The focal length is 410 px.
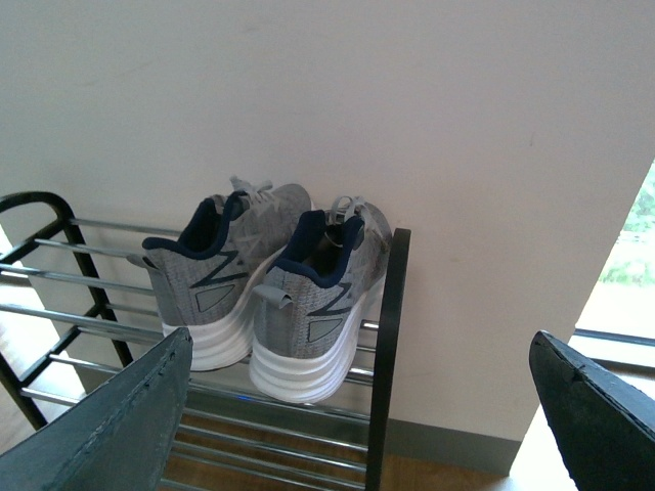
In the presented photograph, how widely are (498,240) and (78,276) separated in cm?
60.8

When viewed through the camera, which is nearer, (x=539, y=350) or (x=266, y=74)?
(x=539, y=350)

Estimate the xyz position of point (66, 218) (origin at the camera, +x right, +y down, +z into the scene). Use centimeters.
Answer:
(-37.7, -4.6, 58.3)

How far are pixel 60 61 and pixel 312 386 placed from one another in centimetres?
50.3

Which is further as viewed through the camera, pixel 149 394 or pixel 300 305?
pixel 300 305

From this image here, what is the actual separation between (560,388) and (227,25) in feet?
1.570

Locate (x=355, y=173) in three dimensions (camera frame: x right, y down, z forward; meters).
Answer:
(0.035, -0.096, 0.508)

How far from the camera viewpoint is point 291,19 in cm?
42.9

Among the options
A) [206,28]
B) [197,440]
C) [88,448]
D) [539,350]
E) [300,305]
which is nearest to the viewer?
[88,448]

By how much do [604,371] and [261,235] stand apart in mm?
298

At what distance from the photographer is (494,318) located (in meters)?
0.592

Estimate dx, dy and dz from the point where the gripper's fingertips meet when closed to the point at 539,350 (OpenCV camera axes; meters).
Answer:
(0.042, 0.001, -0.005)

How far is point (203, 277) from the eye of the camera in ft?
0.998

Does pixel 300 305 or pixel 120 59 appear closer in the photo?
pixel 300 305

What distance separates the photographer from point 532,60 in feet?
1.351

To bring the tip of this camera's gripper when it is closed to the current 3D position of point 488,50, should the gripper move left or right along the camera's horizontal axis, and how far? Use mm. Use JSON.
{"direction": "right", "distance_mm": 157}

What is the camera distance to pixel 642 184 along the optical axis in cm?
46.1

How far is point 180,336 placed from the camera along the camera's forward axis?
0.308 ft

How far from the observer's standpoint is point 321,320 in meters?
0.308

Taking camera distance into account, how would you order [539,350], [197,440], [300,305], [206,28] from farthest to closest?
[197,440], [206,28], [300,305], [539,350]

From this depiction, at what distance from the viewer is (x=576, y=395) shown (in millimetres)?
82

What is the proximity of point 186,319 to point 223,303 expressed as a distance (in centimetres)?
3.0

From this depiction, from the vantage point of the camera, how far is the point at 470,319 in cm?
59.9

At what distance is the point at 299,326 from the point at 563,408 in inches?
8.75

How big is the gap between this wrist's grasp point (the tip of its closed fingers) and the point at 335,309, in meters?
0.222

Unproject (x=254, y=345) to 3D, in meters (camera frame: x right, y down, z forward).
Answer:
(-0.059, 0.076, 0.327)

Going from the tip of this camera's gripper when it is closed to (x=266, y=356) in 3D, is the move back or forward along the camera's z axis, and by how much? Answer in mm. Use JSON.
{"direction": "forward", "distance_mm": 215}
